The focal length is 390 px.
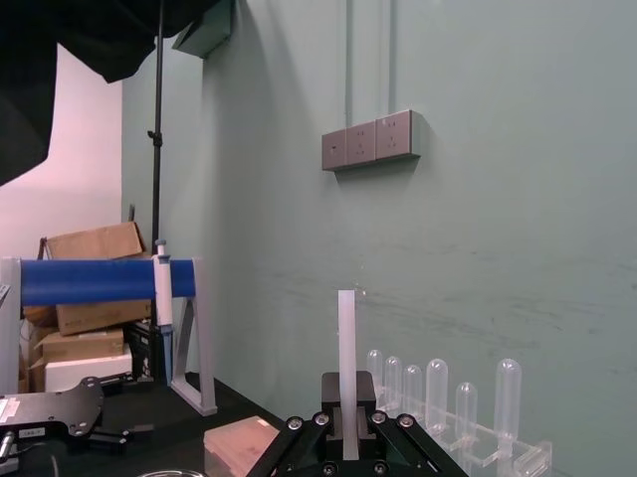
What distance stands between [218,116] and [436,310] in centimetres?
114.3

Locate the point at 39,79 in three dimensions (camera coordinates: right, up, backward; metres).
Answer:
(-0.884, 0.516, -1.212)

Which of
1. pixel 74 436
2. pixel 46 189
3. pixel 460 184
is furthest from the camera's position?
pixel 46 189

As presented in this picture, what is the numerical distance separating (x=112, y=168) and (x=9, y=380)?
231.8 cm

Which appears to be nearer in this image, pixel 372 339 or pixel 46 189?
pixel 372 339

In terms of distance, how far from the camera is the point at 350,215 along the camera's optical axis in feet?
3.100

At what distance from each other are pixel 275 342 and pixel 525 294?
75.8cm

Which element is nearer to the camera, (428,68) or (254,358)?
(428,68)

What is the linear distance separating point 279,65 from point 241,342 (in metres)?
0.911

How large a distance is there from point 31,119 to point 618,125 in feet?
4.836

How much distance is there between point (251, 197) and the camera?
4.280 feet

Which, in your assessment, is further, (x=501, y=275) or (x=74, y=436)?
(x=501, y=275)

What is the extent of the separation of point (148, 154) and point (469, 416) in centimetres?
228.6

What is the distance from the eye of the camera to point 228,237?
4.684 feet

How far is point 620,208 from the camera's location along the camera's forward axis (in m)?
0.539

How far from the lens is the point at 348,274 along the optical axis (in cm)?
94.8

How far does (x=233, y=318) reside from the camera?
4.555 feet

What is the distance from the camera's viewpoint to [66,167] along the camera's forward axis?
2368 millimetres

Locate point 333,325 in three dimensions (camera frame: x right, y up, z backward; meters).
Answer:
(0.029, -0.203, -0.988)

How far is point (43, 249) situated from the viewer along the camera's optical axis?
6.020ft

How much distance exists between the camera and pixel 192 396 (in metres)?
0.744

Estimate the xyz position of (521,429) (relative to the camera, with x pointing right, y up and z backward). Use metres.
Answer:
(0.326, -0.305, -0.638)

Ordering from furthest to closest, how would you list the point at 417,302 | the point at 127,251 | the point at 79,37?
1. the point at 127,251
2. the point at 79,37
3. the point at 417,302
